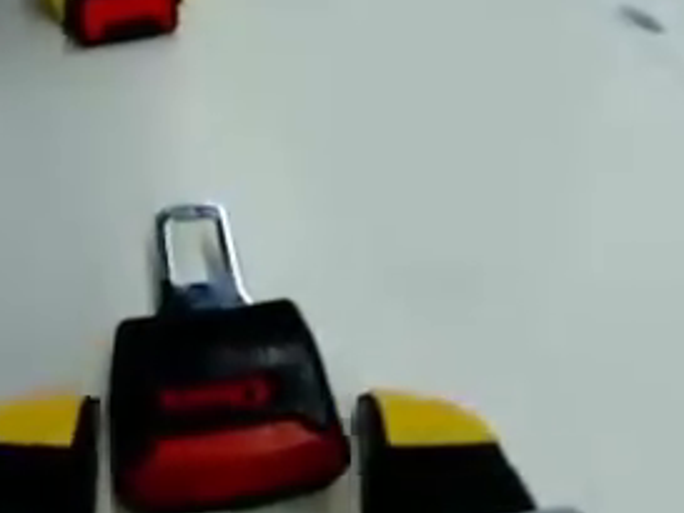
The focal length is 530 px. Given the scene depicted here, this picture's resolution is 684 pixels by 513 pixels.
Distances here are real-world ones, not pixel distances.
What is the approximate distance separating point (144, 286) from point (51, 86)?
0.390ft

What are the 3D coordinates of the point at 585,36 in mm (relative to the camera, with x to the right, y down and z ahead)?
(168, -132, 303)

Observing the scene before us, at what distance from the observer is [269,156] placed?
0.19 meters

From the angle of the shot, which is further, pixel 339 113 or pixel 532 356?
pixel 339 113

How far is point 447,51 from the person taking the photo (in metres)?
0.26

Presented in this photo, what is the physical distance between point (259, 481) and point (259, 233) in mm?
87

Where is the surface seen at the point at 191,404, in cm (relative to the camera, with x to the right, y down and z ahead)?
(-3.0, 3.2, 10.6)

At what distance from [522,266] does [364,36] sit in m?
0.15

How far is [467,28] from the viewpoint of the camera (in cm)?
27.9

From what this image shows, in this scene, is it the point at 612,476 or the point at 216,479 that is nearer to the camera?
the point at 216,479

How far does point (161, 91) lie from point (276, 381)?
14.8cm

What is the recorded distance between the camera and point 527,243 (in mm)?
185

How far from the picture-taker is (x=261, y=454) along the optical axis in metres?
0.10

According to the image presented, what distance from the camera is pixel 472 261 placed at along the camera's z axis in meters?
0.18

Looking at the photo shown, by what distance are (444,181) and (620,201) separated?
8.5 cm

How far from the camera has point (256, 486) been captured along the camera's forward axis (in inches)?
4.11

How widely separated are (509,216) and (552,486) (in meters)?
0.10

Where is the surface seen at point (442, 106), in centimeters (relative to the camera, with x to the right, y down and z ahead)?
(4.6, -6.4, 22.7)

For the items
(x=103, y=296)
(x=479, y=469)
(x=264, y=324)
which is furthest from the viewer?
(x=103, y=296)

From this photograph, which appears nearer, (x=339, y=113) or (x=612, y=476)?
(x=612, y=476)

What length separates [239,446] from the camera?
103 millimetres

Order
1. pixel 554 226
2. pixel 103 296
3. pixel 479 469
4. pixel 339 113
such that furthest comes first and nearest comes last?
pixel 339 113, pixel 554 226, pixel 103 296, pixel 479 469

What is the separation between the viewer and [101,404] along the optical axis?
12.6cm
